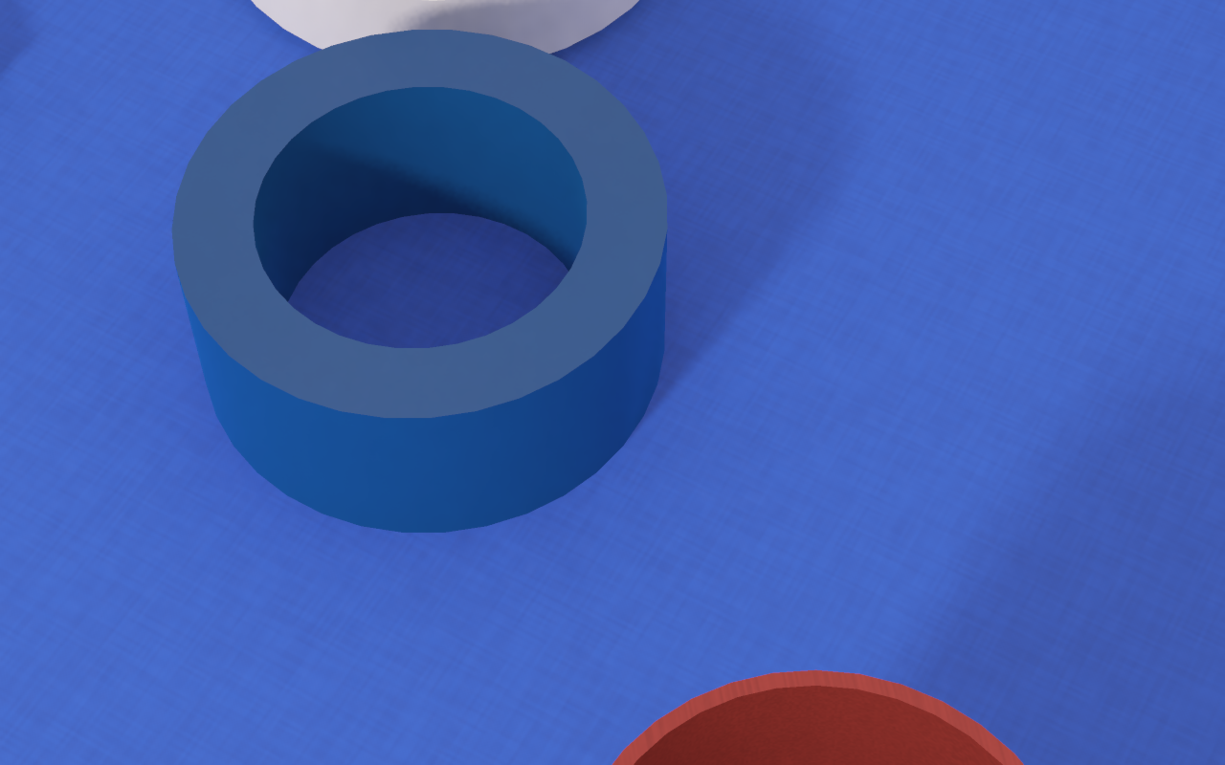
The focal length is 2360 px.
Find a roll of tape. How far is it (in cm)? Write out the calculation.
Pixel: (389, 162)
Edge pixels: (419, 30), (419, 532)
Span in pixels = 532 - 30 = 502 px
Actual span ≈ 12.2 cm
Distance from the camera = focal length · actual span / span in pixels = 2360 · 12.2 / 502 = 57.4 cm
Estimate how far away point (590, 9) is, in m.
0.617
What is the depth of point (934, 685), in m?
0.521
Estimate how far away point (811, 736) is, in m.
0.421
